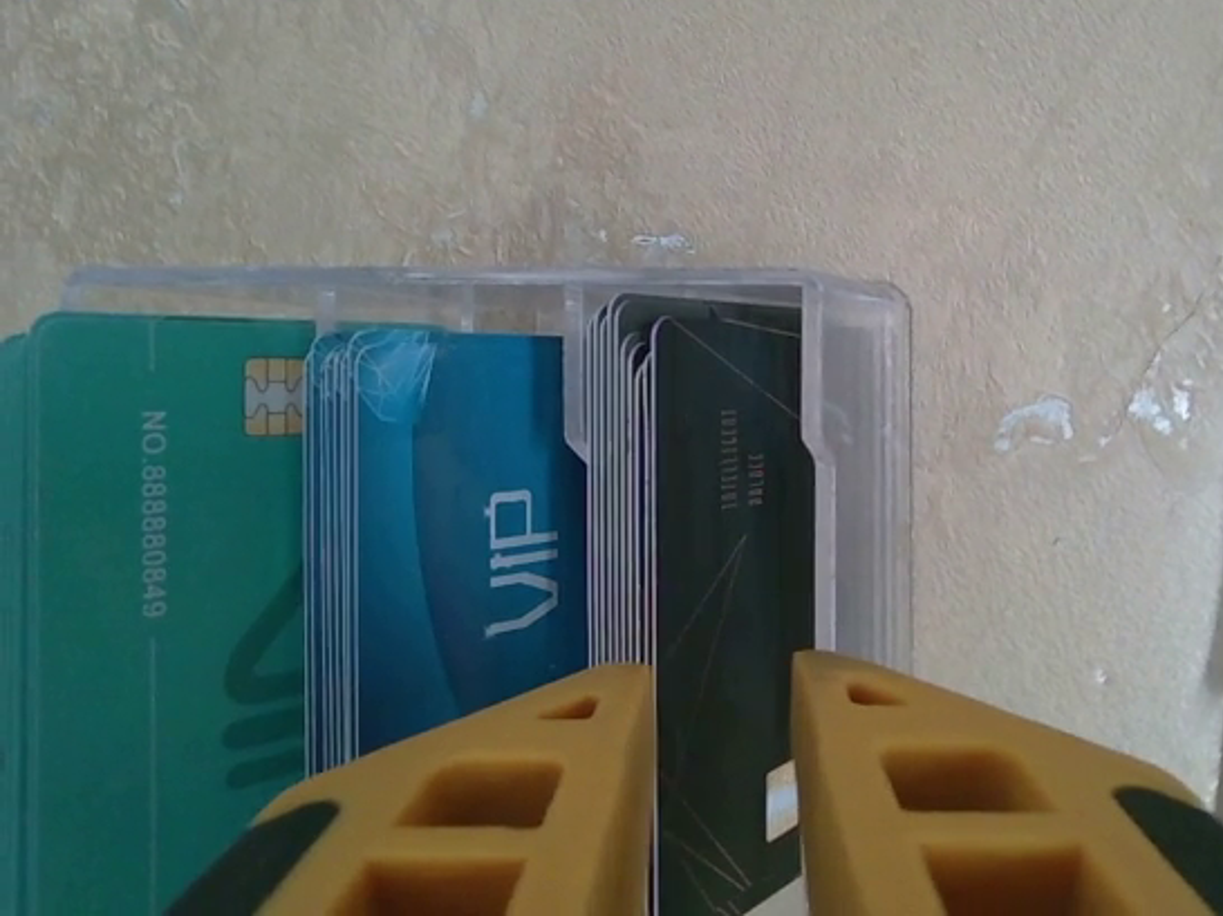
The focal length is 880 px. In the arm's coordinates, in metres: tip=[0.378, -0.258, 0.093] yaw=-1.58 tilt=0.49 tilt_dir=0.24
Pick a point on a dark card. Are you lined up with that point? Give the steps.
Dark card: pixel (717, 469)
Spot straight below the gripper: (742, 621)
Offset right in the image: about -0.003 m
Offset up in the image: about 0.022 m
Image right, in the arm's axes = (cos(yaw), sin(yaw)) = (cos(-1.58), sin(-1.58)) = (-0.009, -1.000)
Image up, in the arm's axes = (-sin(yaw), cos(yaw)) = (1.000, -0.009)
Move = offset right * image right + offset up * image up = -0.003 * (-0.009, -1.000) + 0.022 * (1.000, -0.009) = (0.022, 0.003) m
Goal = tip + move = (0.378, -0.258) + (0.022, 0.003) = (0.400, -0.255) m
Length of the move = sqrt(0.022^2 + 0.003^2) = 0.022 m
Lined up (within 0.02 m)? 0.022 >= 0.02, so no
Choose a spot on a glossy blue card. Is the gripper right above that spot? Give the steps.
Glossy blue card: pixel (482, 536)
Spot straight below the gripper: (742, 621)
Offset right in the image: about -0.037 m
Offset up in the image: about 0.012 m
Image right, in the arm's axes = (cos(yaw), sin(yaw)) = (cos(-1.58), sin(-1.58)) = (-0.009, -1.000)
Image up, in the arm's axes = (-sin(yaw), cos(yaw)) = (1.000, -0.009)
Move = offset right * image right + offset up * image up = -0.037 * (-0.009, -1.000) + 0.012 * (1.000, -0.009) = (0.012, 0.037) m
Goal = tip + move = (0.378, -0.258) + (0.012, 0.037) = (0.390, -0.221) m
Length of the move = sqrt(0.012^2 + 0.037^2) = 0.039 m
Lined up (within 0.02 m)? 0.039 >= 0.02, so no
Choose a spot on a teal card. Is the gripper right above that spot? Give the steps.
Teal card: pixel (157, 581)
Spot straight below the gripper: (742, 621)
Offset right in the image: about -0.076 m
Offset up in the image: about 0.007 m
Image right, in the arm's axes = (cos(yaw), sin(yaw)) = (cos(-1.58), sin(-1.58)) = (-0.009, -1.000)
Image up, in the arm's axes = (-sin(yaw), cos(yaw)) = (1.000, -0.009)
Move = offset right * image right + offset up * image up = -0.076 * (-0.009, -1.000) + 0.007 * (1.000, -0.009) = (0.008, 0.076) m
Goal = tip + move = (0.378, -0.258) + (0.008, 0.076) = (0.386, -0.182) m
Length of the move = sqrt(0.008^2 + 0.076^2) = 0.076 m
Lined up (within 0.02 m)? 0.076 >= 0.02, so no
